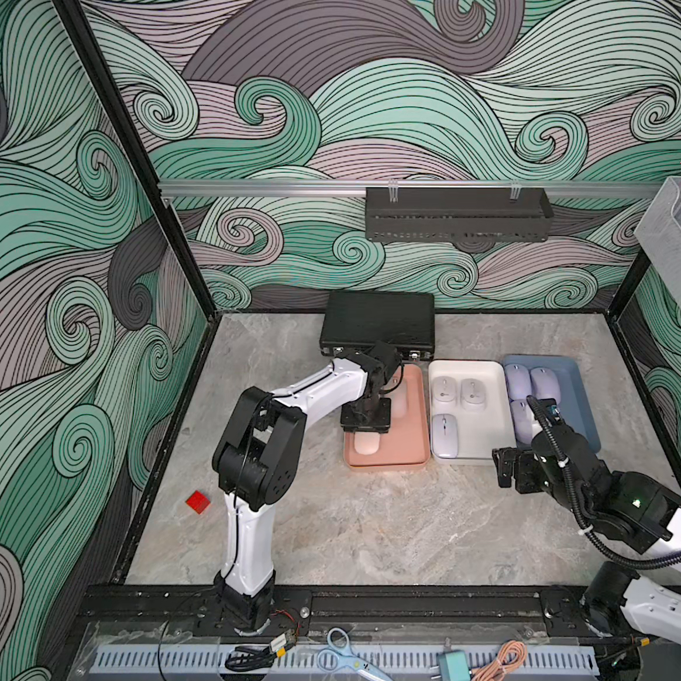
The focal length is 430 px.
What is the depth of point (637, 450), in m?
0.962
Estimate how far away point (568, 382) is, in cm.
107.9
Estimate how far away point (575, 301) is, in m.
1.264
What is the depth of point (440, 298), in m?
1.243
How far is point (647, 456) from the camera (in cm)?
95.0
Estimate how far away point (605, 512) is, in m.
0.517
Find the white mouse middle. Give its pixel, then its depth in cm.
(444, 388), 103.7 cm
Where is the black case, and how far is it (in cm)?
(411, 318), 113.0 cm
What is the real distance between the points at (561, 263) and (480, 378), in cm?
39.7
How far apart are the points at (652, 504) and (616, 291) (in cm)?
86.9
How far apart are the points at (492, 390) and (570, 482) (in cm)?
52.9
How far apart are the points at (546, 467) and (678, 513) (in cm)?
15.0
